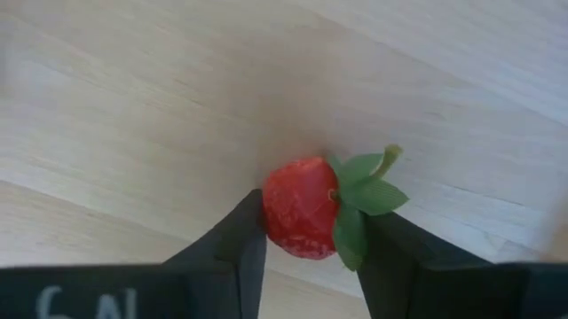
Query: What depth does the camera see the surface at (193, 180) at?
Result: ~10.3cm.
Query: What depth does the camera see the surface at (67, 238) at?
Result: ~10.7cm.
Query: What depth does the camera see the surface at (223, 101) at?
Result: ~9.6cm.
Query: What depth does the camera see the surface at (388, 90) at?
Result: ~9.8cm.
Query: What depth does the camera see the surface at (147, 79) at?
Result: ~9.3cm.
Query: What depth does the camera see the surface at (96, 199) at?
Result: ~10.3cm.
